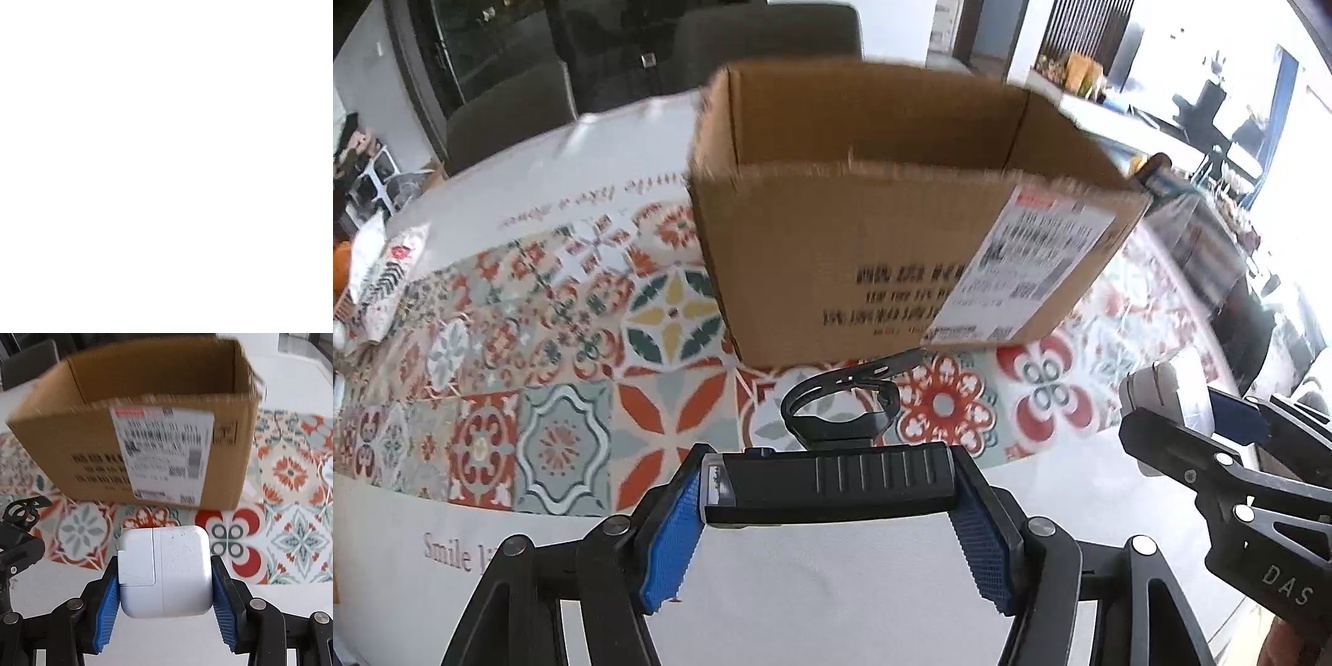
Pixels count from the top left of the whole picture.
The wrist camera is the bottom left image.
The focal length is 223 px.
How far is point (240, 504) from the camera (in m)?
0.26
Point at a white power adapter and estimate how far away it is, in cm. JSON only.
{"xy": [165, 571], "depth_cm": 9.8}
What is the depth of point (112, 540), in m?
0.27
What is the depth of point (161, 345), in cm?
21.8
